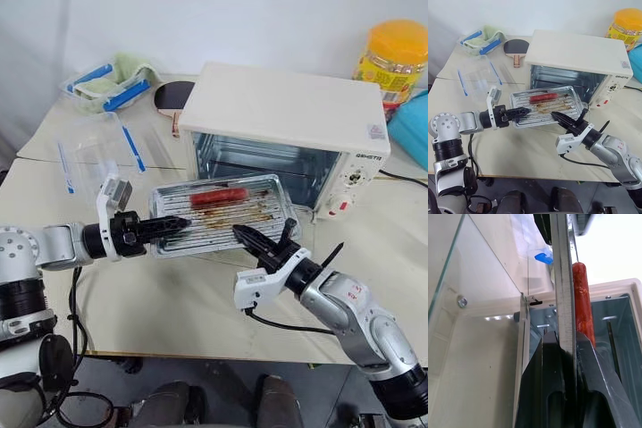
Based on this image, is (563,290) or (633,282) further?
(633,282)

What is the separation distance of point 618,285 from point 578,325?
0.621 feet

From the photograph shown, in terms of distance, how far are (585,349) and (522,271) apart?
40.9 cm

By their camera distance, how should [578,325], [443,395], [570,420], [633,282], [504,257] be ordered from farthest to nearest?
[504,257] > [633,282] > [443,395] > [578,325] > [570,420]

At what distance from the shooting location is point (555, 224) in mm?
73

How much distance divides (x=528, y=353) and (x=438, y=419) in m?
0.131

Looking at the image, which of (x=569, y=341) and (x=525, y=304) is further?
(x=525, y=304)

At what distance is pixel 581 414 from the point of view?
2.35 inches

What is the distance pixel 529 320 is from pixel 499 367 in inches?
3.46

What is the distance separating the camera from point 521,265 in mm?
449

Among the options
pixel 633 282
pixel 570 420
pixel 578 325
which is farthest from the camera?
pixel 633 282

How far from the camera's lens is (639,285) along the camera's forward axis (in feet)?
0.765

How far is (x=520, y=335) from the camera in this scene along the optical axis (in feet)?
0.846

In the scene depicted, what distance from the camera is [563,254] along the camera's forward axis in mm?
71

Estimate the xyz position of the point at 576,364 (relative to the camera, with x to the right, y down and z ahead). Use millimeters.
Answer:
(15, 16, 64)

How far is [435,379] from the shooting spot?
0.160 meters

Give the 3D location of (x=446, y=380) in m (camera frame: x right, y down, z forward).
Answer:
(-0.086, 0.058, 0.172)

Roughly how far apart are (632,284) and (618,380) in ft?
0.726

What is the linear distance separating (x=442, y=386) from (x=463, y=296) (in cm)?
10.2

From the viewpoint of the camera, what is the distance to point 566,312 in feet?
0.221

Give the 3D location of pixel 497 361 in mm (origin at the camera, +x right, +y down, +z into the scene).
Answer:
(-59, 64, 280)

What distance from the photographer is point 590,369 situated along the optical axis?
0.197 feet

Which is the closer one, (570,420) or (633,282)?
(570,420)
